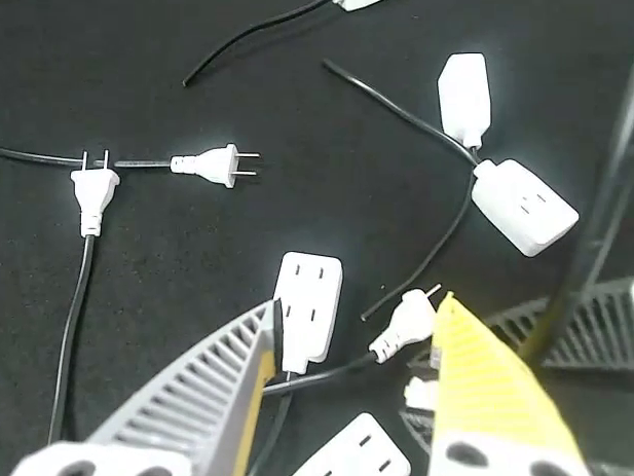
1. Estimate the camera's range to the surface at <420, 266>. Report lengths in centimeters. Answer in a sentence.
From the viewpoint of this photo, the surface at <420, 266> is 25.2 centimeters away.
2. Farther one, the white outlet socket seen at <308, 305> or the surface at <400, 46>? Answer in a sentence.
Looking at the white outlet socket seen at <308, 305> and the surface at <400, 46>, the one further back is the surface at <400, 46>.
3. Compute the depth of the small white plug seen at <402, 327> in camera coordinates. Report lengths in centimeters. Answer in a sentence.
The small white plug seen at <402, 327> has a depth from the camera of 22.3 centimeters.
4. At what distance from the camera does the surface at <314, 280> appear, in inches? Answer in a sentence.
Looking through the camera, the surface at <314, 280> is about 8.9 inches away.
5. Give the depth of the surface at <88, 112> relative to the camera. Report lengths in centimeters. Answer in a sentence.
The z-distance from the camera to the surface at <88, 112> is 29.8 centimeters.
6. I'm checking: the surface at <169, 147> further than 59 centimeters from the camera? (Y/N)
N
